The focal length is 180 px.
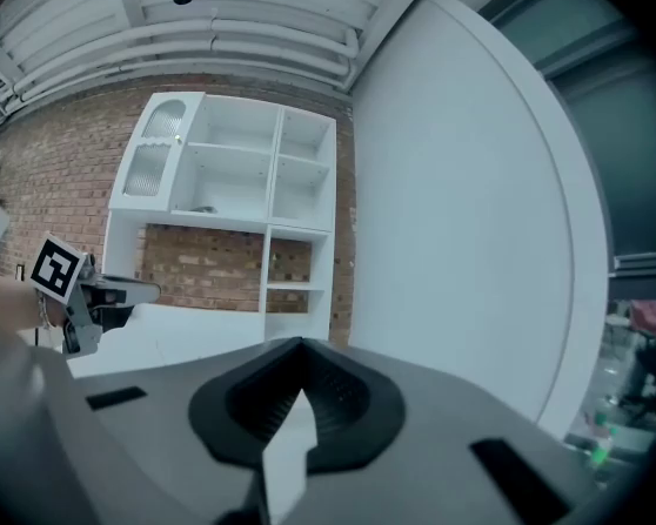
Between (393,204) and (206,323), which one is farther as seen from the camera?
(393,204)

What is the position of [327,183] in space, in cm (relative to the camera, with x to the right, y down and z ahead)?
(0.2, -39.0, 83.1)

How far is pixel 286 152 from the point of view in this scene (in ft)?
3.121

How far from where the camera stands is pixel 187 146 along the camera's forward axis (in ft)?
1.756

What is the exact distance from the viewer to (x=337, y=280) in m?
1.138

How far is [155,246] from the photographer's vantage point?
2.332ft

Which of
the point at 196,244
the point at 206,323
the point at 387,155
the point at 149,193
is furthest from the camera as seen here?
the point at 387,155

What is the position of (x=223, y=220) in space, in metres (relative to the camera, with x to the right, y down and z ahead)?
(-0.423, -0.172, 0.639)

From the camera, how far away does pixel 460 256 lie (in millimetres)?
566

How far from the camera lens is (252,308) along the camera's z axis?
0.924 meters

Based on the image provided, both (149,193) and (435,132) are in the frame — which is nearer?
(149,193)

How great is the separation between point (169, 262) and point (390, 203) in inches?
48.81

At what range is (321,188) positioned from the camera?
0.895 meters

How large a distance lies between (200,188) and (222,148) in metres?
0.293

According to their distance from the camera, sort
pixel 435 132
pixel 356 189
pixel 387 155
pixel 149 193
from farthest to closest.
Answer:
pixel 356 189
pixel 387 155
pixel 435 132
pixel 149 193

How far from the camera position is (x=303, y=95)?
1.077 metres

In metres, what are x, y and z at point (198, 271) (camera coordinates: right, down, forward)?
(-0.696, 0.058, 0.812)

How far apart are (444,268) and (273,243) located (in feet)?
2.793

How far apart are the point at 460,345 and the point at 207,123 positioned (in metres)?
1.543

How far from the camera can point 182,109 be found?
19.37 inches

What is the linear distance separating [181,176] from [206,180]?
223mm

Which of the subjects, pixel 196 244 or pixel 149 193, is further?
pixel 196 244

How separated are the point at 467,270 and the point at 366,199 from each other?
0.749m
